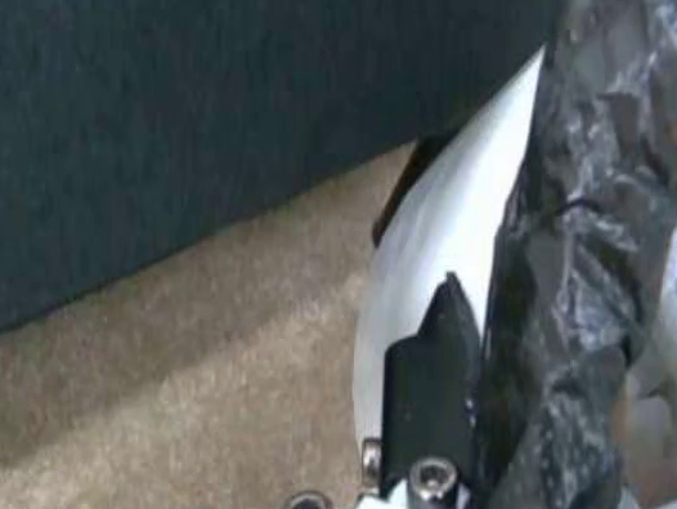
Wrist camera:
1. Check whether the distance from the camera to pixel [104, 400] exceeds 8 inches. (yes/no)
Yes
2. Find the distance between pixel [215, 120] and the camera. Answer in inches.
8.2 inches
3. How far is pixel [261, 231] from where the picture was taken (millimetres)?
494 millimetres
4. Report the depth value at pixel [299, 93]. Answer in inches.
8.8 inches
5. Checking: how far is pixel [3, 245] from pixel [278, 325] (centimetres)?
28.2 centimetres
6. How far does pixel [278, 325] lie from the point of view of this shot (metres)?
0.472 metres
